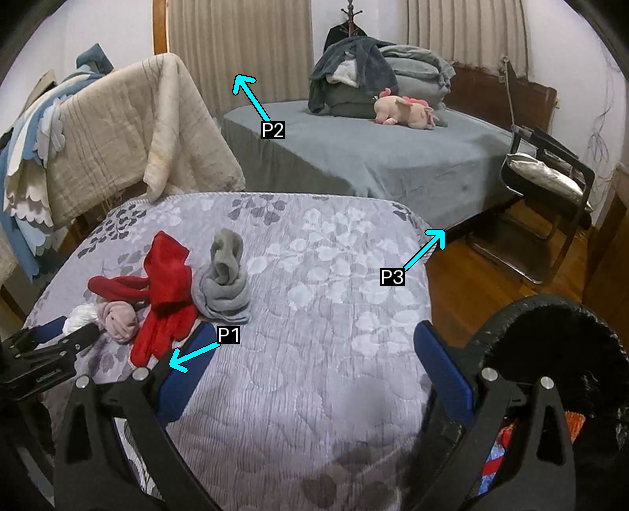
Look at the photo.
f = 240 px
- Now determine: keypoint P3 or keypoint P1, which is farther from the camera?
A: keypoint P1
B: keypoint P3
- B
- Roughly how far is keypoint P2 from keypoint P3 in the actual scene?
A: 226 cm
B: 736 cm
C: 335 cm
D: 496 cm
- A
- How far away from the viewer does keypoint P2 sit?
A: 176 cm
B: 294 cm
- A
